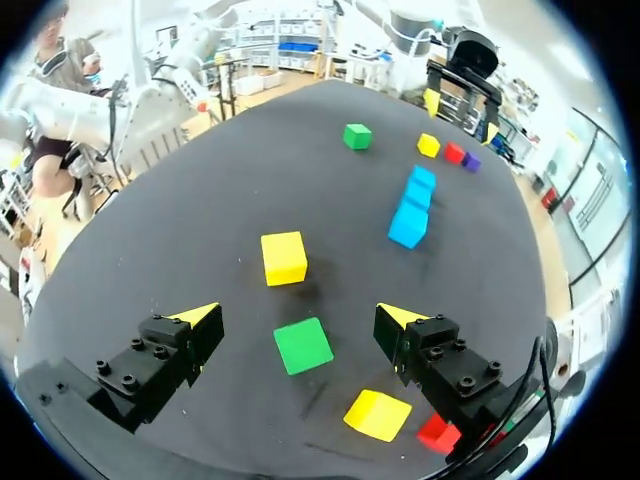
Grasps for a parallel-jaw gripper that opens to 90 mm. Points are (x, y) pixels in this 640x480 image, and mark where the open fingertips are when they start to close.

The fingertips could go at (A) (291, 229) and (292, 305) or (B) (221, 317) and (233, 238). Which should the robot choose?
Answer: A

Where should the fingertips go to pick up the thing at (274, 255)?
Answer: [[252, 269], [314, 260]]

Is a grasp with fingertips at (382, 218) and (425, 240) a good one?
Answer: Yes

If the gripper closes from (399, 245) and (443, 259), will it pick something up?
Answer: No

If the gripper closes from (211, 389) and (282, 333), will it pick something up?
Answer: No

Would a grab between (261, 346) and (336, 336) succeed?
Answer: Yes

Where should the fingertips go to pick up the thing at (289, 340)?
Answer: [[265, 359], [335, 336]]

